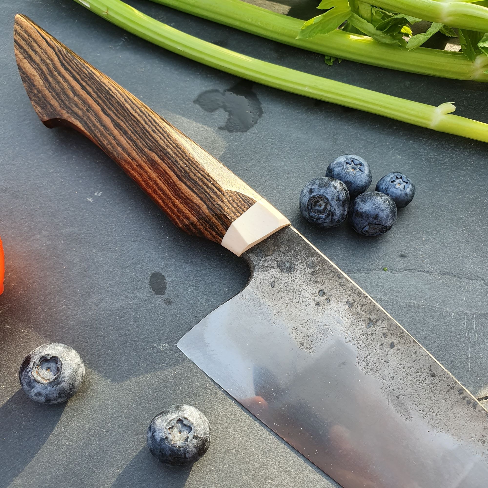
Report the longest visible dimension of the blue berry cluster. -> I'd guess 0.038 m.
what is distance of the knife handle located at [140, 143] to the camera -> I'd estimate 0.243 m.
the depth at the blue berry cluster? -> 0.257 m or so.
